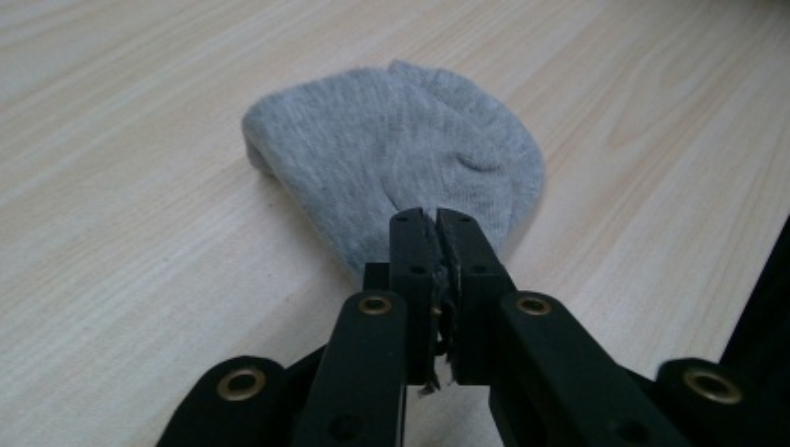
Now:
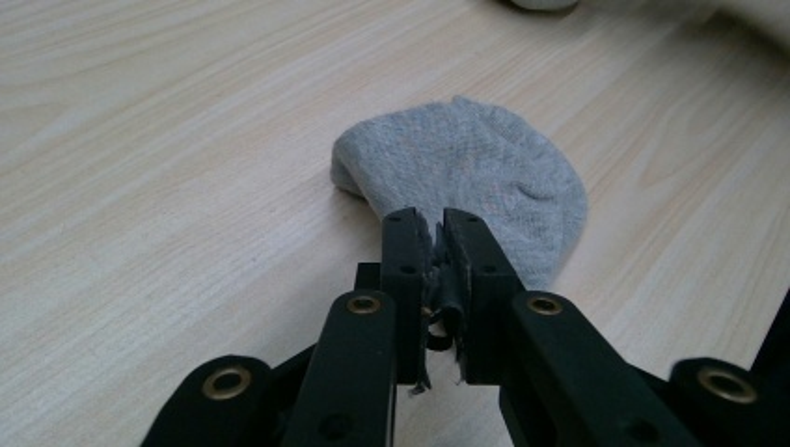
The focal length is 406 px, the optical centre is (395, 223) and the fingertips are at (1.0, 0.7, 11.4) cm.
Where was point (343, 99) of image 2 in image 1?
[272, 73]
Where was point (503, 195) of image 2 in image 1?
[440, 169]
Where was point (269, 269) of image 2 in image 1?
[183, 269]
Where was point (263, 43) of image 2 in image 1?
[182, 17]
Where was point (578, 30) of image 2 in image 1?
out of view
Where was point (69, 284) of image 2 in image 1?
out of view
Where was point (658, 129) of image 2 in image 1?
[628, 84]
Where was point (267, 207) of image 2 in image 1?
[182, 200]
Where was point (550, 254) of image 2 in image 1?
[496, 232]
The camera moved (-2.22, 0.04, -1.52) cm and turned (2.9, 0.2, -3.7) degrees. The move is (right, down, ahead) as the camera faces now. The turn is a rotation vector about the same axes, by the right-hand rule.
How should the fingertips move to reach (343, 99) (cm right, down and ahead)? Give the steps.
In image 1: (272, 73)
Lens distortion: small
With the camera's turn undone = (272, 73) rotated by (-2.9, -0.2, 3.7) degrees = (282, 88)
Shift in x = 282 − 343 = -61 px
Pixels from centre = 282 − 395 = -113 px
Depth = (focal length × move right − pixels from centre × move ahead) ÷ shift = (406 × (-2.22) − (-113) × (-1.52)) ÷ (-61) = (-901.32 − 171.76) ÷ (-61) = -1073.08 ÷ (-61) = 17.6 cm
Right of the camera = (x − centre x) × depth ÷ focal length = (343 − 395) × 17.6 ÷ 406 = -2.3 cm
Down from the camera = (y − centre y) × depth ÷ focal length = (99 − 223) × 17.6 ÷ 406 = -5.4 cm
Offset = (right, down, depth) − fingertips = (-2.3, -5.4, 17.6) − (1.0, 0.7, 11.4) = (-3.3, -6.1, 6.2) cm
Between the fingers? no
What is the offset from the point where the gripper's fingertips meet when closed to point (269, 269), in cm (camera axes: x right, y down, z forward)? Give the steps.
In image 1: (183, 269)
Lens distortion: small
With the camera's turn undone = (183, 269) rotated by (-2.9, -0.2, 3.7) degrees = (177, 276)
Shift in x = 177 − 269 = -92 px
Pixels from centre = 177 − 395 = -218 px
Depth = (focal length × move right − pixels from centre × move ahead) ÷ shift = (406 × (-2.22) − (-218) × (-1.52)) ÷ (-92) = (-901.32 − 331.36) ÷ (-92) = -1232.68 ÷ (-92) = 13.4 cm
Right of the camera = (x − centre x) × depth ÷ focal length = (269 − 395) × 13.4 ÷ 406 = -4.2 cm
Down from the camera = (y − centre y) × depth ÷ focal length = (269 − 223) × 13.4 ÷ 406 = 1.5 cm
Offset = (right, down, depth) − fingertips = (-4.2, 1.5, 13.4) − (1.0, 0.7, 11.4) = (-5.2, 0.8, 2.0) cm
Between the fingers? no
